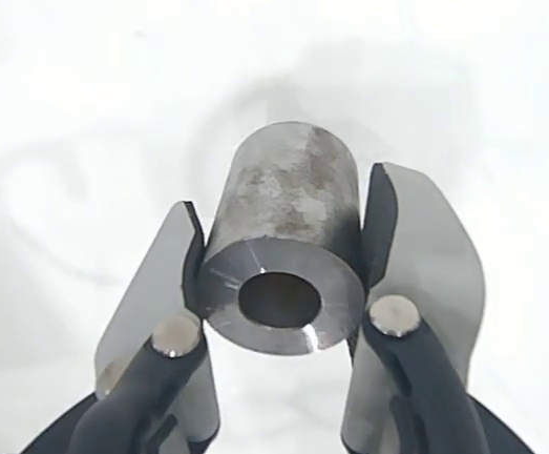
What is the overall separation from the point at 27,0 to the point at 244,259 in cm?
11.9

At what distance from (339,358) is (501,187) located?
108 mm

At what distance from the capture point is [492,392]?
22.7 cm

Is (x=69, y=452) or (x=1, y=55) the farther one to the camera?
(x=1, y=55)

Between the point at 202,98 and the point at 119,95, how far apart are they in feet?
0.10

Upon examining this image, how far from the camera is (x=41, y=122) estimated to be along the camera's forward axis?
18.2 centimetres

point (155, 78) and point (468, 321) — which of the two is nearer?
point (468, 321)

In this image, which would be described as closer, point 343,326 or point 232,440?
point 343,326

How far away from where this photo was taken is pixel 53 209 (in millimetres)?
206

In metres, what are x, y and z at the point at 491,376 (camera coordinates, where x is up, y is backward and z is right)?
(-0.066, -0.221, 0.093)

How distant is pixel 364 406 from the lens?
0.272ft

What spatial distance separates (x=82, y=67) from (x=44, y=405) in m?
0.21

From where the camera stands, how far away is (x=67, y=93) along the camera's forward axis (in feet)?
0.56

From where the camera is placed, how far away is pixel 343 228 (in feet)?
0.34

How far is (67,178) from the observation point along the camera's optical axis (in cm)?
19.5

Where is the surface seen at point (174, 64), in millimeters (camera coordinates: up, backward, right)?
(51, -159, -33)

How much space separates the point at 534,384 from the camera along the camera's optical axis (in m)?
0.22
